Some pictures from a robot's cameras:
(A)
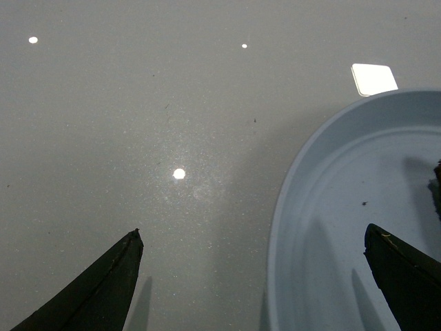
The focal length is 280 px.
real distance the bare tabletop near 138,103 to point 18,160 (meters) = 0.072
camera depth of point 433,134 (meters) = 0.150
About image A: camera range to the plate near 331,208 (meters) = 0.134
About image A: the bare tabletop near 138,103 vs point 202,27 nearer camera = bare tabletop near 138,103
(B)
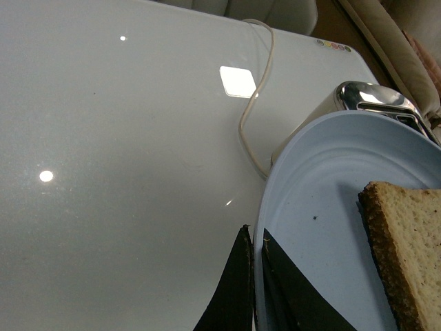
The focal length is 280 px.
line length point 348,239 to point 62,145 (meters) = 0.353
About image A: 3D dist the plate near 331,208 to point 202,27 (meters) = 0.160
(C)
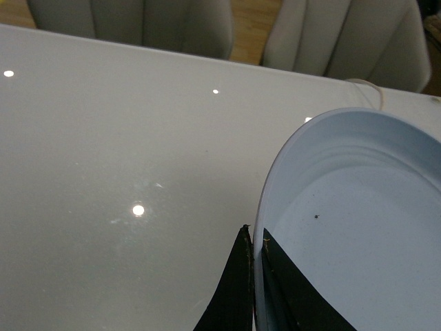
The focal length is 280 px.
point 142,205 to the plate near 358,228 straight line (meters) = 0.295
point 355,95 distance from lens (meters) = 0.647
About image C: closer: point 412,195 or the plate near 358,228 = plate near 358,228
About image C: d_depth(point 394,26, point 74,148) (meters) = 0.334
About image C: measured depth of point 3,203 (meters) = 0.347
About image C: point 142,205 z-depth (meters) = 0.376
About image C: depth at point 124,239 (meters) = 0.343
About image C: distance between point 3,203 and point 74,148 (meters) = 0.114
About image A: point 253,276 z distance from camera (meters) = 0.123
